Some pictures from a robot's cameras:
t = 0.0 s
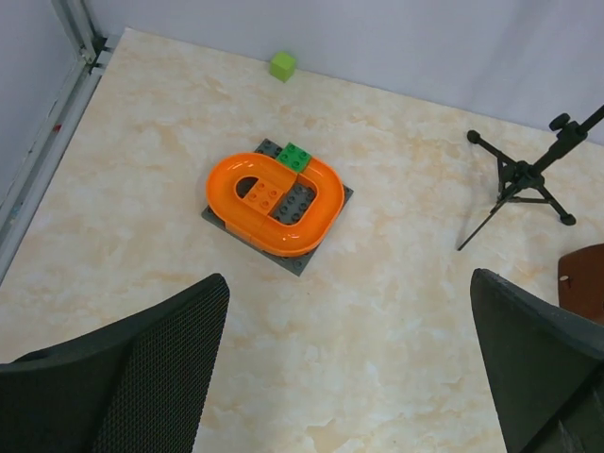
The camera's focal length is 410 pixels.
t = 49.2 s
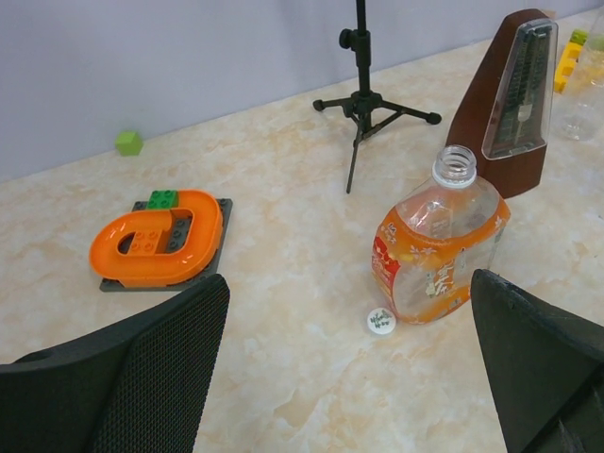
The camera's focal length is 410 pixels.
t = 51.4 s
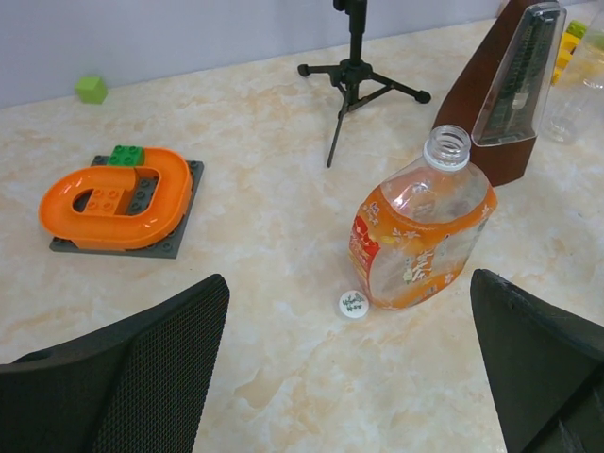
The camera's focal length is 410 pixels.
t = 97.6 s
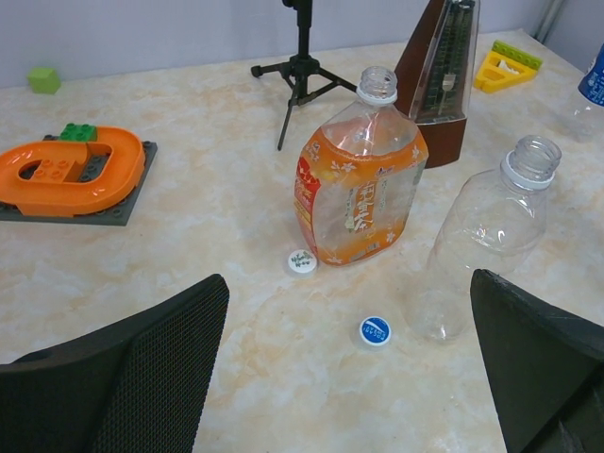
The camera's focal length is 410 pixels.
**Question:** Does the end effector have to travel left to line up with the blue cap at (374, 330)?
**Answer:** no

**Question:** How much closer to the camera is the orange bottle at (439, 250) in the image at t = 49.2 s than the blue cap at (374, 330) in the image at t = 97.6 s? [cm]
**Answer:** 5.7cm

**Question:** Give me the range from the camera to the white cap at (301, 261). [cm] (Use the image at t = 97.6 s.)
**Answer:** around 40.9cm

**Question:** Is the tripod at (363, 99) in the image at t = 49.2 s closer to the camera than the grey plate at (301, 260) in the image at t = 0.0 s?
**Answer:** no

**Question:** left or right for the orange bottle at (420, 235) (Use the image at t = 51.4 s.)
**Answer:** right

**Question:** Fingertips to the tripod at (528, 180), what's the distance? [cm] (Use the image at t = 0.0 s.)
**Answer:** around 41.4cm

